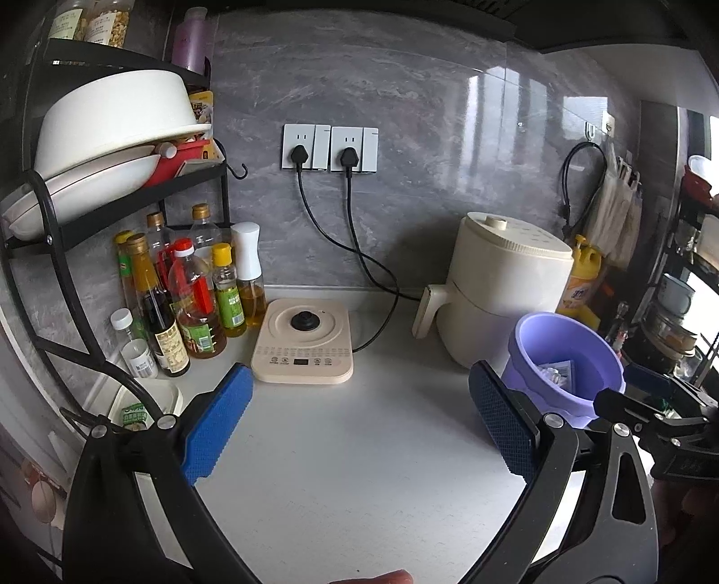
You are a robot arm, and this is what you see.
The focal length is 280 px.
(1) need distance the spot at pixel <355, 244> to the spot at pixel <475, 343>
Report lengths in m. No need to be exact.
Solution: 0.30
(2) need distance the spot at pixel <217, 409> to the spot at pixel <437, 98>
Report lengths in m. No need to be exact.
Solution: 0.56
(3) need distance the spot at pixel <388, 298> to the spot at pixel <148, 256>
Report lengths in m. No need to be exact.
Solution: 0.48
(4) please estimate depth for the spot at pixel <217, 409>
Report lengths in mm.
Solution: 78
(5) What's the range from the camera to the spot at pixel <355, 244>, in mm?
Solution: 555
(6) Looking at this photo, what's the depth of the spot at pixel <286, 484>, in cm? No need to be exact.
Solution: 27
